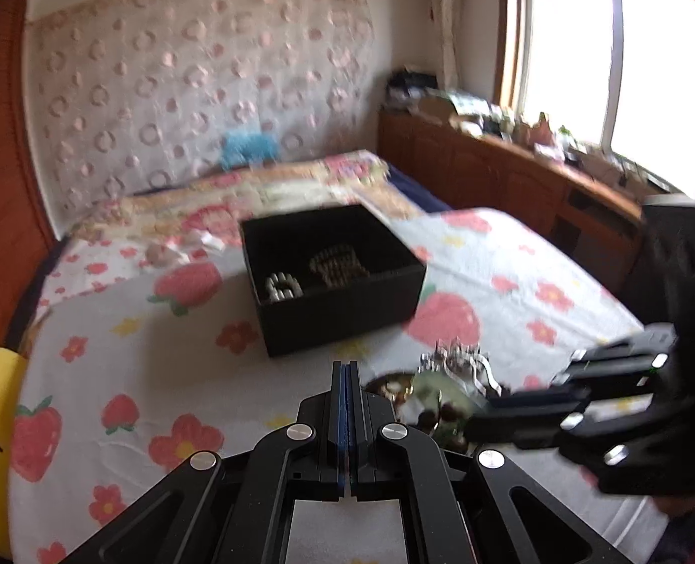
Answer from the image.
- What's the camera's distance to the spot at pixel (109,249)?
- about 76.8 cm
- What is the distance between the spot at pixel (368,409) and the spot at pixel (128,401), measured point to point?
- about 19.7 cm
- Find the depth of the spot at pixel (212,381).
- about 19.9 cm
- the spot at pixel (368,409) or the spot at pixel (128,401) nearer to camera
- the spot at pixel (368,409)
